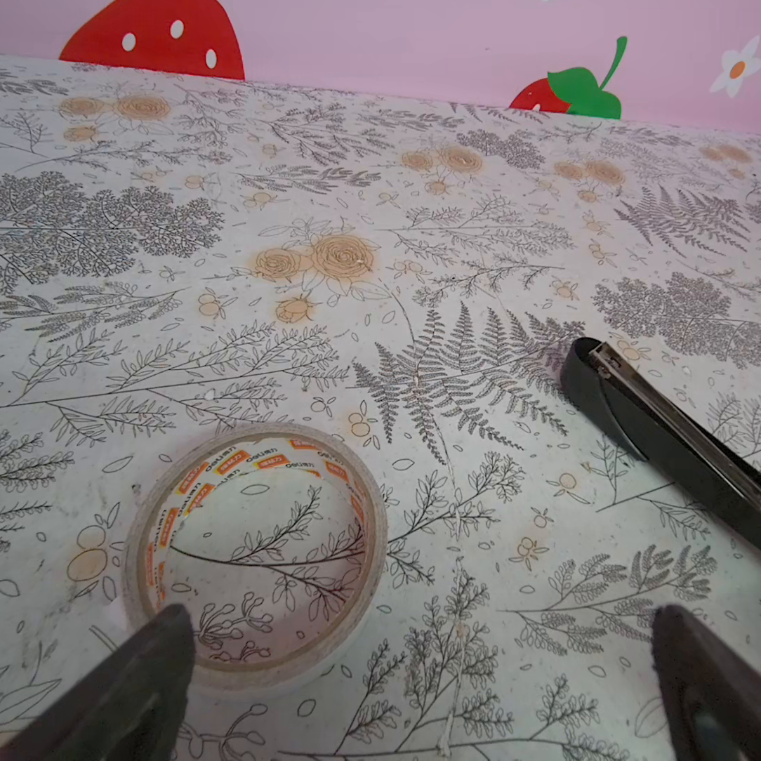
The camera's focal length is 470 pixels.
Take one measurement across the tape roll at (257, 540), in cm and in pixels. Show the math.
Actual span: about 8.9 cm
Edge pixels: (174, 469), (347, 644)
Span in pixels = sqrt((347 - 174)^2 + (644 - 469)^2) = 246 px
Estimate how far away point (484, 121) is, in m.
0.476
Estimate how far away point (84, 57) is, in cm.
42.9
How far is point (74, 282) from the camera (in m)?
0.258
